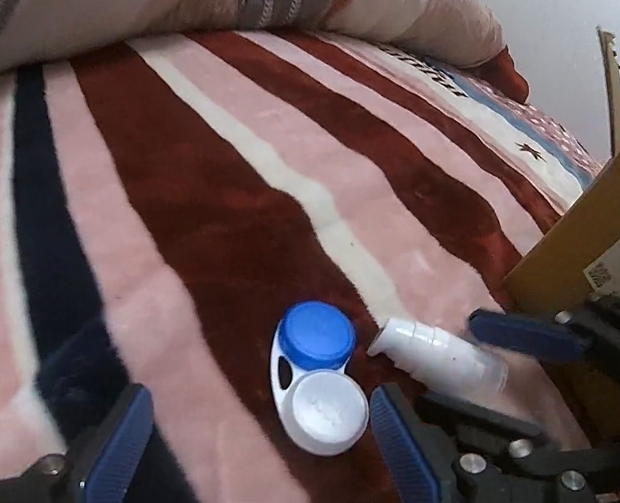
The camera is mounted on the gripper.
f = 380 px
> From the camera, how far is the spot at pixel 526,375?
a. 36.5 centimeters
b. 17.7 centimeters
b.
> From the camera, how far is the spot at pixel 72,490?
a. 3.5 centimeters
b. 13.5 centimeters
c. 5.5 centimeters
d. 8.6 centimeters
c.
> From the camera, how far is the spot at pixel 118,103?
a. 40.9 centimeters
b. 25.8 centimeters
b.
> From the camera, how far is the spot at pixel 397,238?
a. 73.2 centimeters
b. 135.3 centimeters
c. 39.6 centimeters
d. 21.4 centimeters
d.
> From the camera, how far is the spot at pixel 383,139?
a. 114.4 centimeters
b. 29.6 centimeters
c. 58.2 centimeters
b.
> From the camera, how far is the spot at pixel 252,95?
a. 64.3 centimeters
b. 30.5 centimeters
b.
